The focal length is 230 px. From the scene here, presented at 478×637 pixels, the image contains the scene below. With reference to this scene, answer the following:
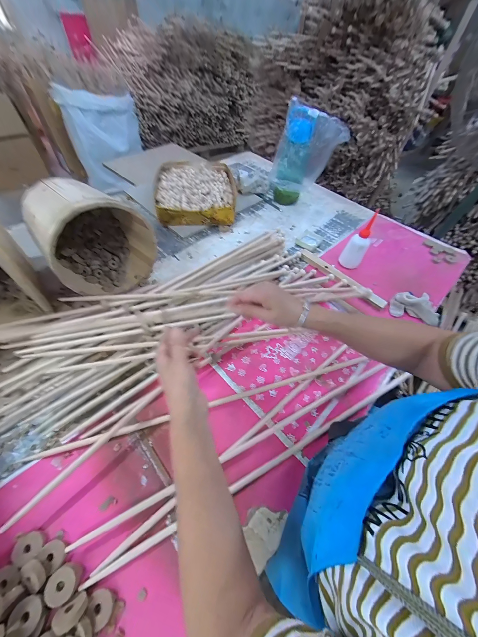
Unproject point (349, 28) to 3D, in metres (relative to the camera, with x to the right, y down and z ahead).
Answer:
(0.496, -1.305, 1.014)

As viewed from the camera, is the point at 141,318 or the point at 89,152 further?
the point at 89,152

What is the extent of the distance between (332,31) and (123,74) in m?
1.553

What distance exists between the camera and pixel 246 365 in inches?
19.96

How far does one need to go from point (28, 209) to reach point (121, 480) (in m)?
0.584

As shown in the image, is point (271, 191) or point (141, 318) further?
point (271, 191)

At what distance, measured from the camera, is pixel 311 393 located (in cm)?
47.6

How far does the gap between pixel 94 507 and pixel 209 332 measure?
1.193ft

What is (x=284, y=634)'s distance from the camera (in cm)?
18.1

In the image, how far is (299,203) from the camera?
3.007ft

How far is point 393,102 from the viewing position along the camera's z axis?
99.2 centimetres

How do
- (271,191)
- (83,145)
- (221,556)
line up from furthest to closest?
(83,145)
(271,191)
(221,556)

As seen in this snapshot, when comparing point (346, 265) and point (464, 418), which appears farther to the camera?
point (346, 265)

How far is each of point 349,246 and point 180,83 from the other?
7.525ft

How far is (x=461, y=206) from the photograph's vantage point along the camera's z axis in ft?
3.082

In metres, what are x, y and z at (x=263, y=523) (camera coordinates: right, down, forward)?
(0.039, 0.322, 0.355)

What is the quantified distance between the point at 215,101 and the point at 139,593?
303.4 cm

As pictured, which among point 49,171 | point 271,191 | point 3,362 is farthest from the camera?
point 49,171

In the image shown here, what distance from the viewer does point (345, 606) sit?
6.64 inches

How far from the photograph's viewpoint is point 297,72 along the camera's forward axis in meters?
1.222

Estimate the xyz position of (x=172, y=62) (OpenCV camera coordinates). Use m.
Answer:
(-0.538, -2.063, 1.815)

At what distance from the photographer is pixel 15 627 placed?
27.0 centimetres

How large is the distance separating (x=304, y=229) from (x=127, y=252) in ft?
1.938
